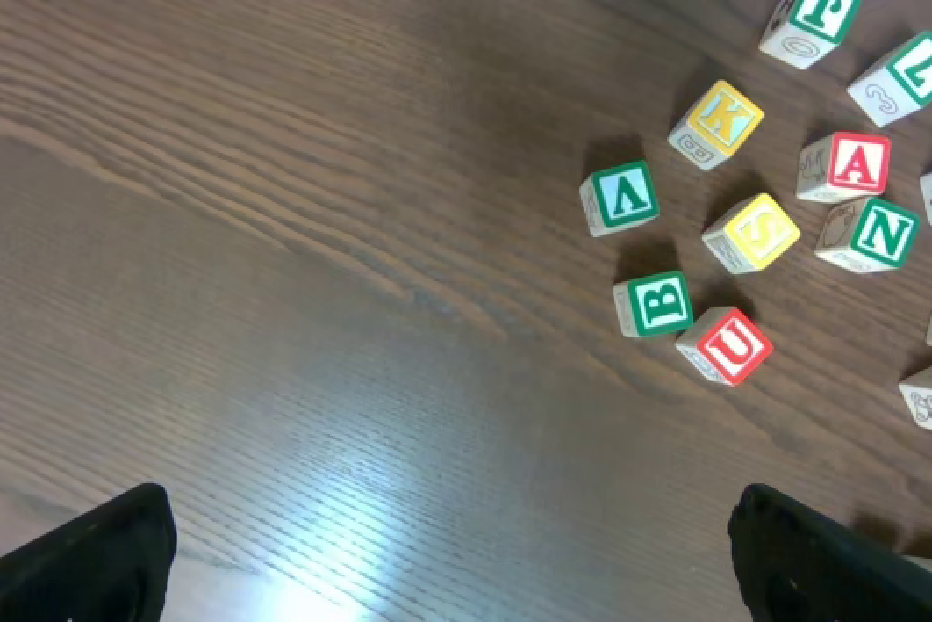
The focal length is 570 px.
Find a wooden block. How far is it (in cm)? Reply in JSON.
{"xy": [713, 130], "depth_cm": 29.6}
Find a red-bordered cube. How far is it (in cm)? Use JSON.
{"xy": [725, 345], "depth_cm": 29.4}
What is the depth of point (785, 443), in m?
0.323
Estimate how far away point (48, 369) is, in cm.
33.6
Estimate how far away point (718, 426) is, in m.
0.324
